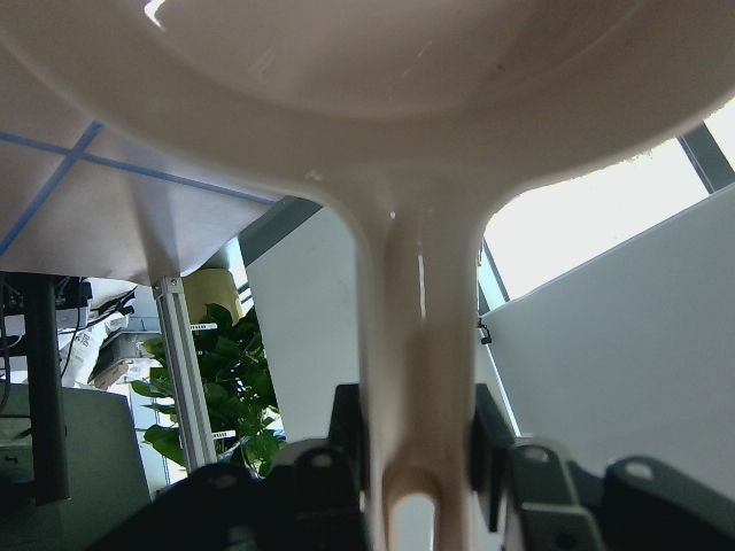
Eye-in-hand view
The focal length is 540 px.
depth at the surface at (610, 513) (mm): 99
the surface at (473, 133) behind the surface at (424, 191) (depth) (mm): 24
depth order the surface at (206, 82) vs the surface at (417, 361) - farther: surface at (206, 82)
